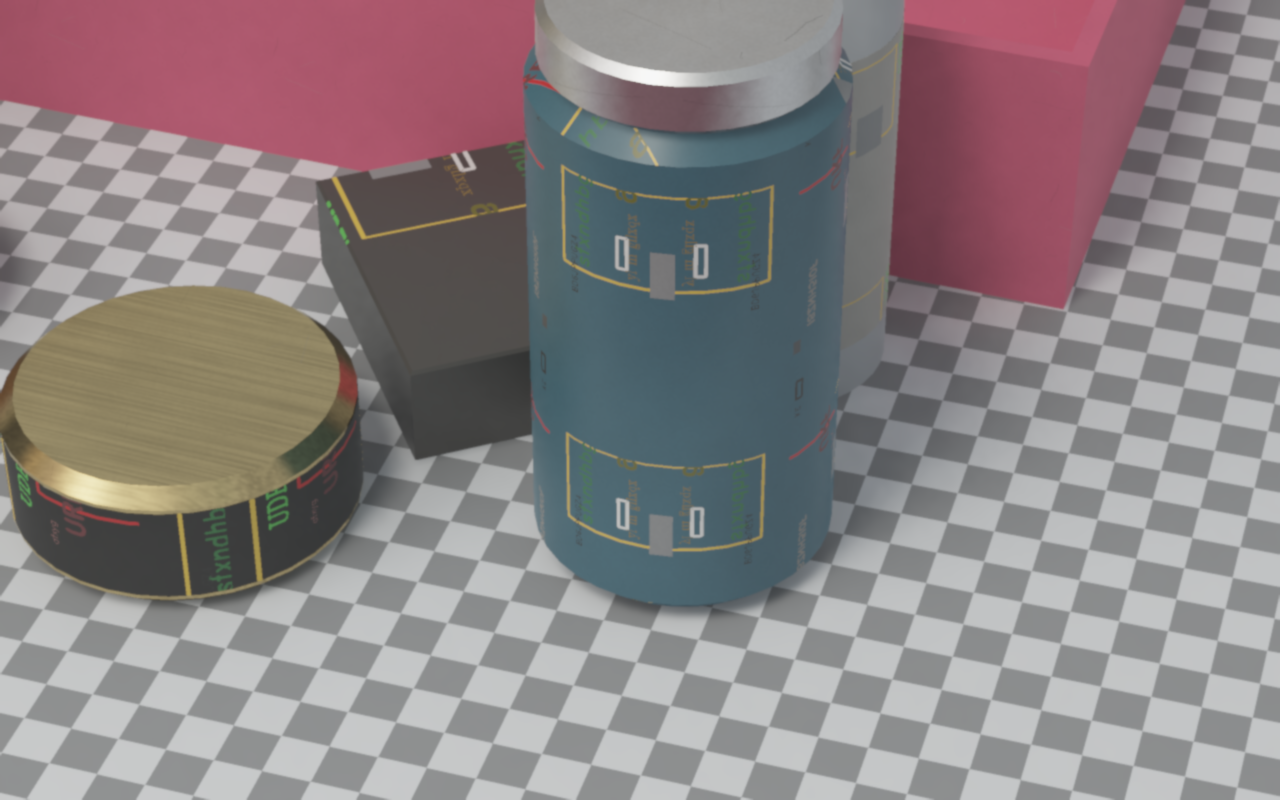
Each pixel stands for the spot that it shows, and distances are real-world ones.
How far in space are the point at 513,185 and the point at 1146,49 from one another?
18.9 cm

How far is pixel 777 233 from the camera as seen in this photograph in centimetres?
68.5

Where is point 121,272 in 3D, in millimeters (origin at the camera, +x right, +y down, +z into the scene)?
(-138, -34, 856)

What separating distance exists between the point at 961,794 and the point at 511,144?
0.782ft

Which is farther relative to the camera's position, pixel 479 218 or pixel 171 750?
pixel 479 218

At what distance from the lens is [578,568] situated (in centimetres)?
75.0

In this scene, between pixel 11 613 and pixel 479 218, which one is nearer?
pixel 11 613

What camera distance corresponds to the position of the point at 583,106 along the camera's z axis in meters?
0.672

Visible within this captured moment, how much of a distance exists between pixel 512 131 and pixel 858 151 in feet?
0.431

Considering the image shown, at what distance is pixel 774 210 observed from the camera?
2.234ft

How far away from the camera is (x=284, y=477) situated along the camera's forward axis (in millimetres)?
740

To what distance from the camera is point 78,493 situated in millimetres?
735

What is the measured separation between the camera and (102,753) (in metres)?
0.714

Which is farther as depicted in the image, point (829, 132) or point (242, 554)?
point (242, 554)

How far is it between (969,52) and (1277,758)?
199 mm

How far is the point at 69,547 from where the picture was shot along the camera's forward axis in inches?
29.41

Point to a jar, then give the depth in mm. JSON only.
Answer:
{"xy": [685, 288], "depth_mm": 688}

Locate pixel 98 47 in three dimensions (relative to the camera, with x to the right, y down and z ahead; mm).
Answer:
(-151, -98, 897)
